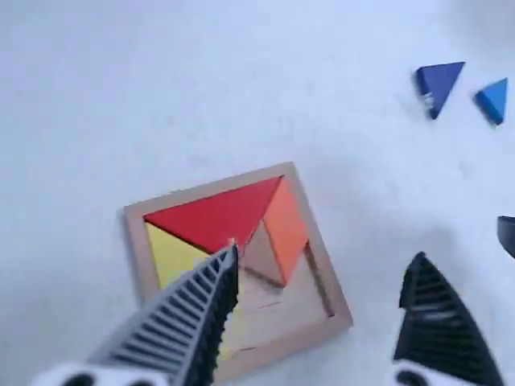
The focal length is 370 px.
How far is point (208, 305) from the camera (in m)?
0.10
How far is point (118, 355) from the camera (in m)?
0.09
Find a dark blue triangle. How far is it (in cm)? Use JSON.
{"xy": [439, 84], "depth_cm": 27.9}
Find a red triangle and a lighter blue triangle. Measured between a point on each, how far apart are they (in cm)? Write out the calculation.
Red triangle: pixel (214, 215), depth ≈ 22.9 cm
Lighter blue triangle: pixel (492, 99), depth ≈ 27.8 cm
Difference across the image ≈ 22.3 cm
Depth difference = 27.8 - 22.9 = 4.9 cm
Straight-line distance = √(difference across the image² + depth difference²) = √(22.3² + 4.9²) = 22.8 cm
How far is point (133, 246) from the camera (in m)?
0.22
